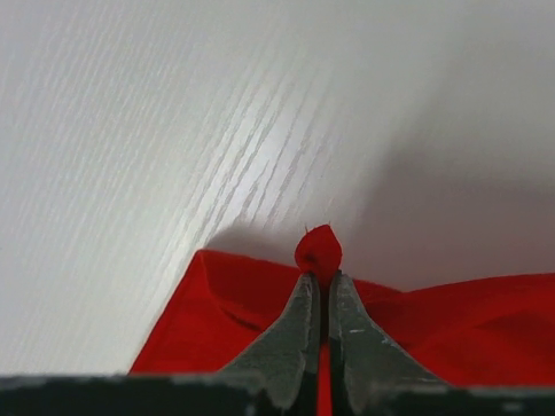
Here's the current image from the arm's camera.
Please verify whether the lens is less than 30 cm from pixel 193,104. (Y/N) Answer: Y
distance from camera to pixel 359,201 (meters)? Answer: approximately 0.209 m
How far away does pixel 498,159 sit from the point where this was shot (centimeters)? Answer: approximately 19.5 cm
